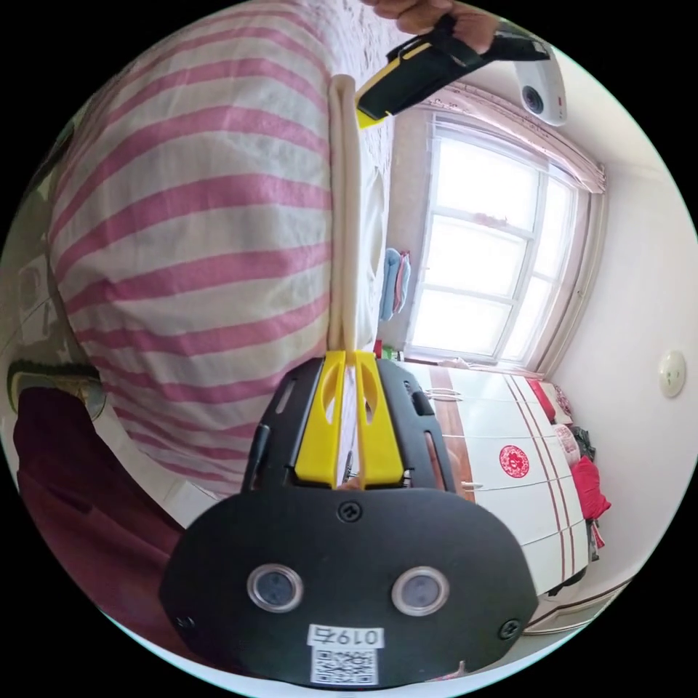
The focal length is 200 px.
Looking through the camera, the spot at column 411, row 296 is about 95.3 in away.
Of the pair the spot at column 472, row 231 and the spot at column 406, row 517, the one farther out is the spot at column 472, row 231.
The z-distance from the camera to the spot at column 275, row 278 is 4.4 in.
The z-distance from the camera to the spot at column 230, row 467 is 7.0 in.
